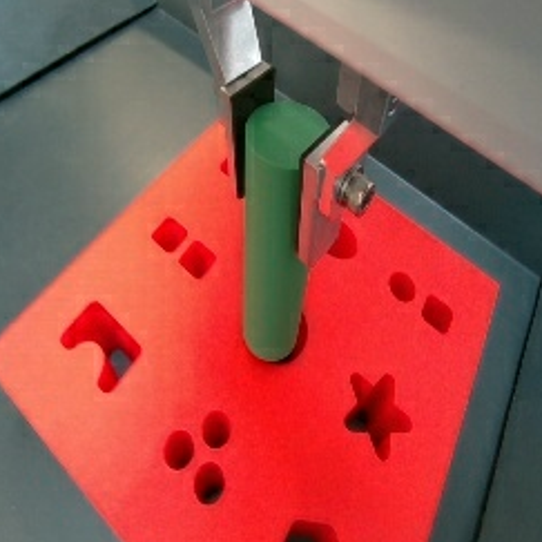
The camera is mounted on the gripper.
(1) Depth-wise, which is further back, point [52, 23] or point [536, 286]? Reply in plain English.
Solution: point [52, 23]
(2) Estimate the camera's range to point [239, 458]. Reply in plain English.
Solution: Maybe 176 mm.
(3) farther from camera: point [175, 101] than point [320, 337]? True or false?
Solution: True
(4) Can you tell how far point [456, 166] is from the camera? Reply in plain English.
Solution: Close to 314 mm.
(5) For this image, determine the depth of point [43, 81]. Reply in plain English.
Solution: I'd say 366 mm.
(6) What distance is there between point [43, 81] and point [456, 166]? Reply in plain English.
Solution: Close to 421 mm.
